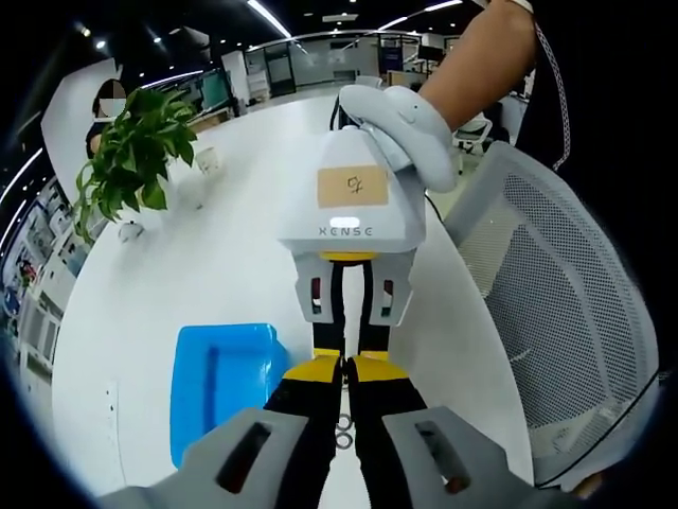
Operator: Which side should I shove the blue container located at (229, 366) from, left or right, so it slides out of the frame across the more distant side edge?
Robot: left
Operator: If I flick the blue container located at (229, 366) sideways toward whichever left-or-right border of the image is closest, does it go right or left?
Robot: left
